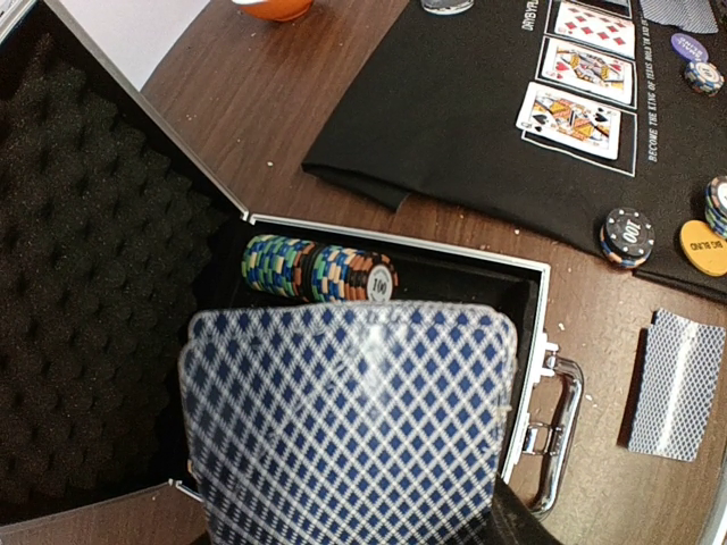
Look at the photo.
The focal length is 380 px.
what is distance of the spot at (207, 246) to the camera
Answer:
0.245m
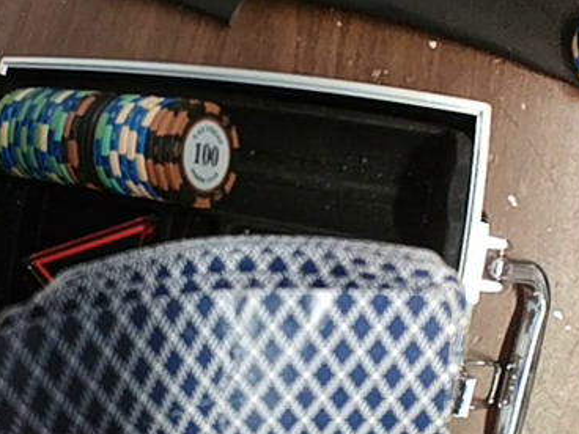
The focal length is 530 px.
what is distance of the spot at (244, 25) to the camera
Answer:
0.223m
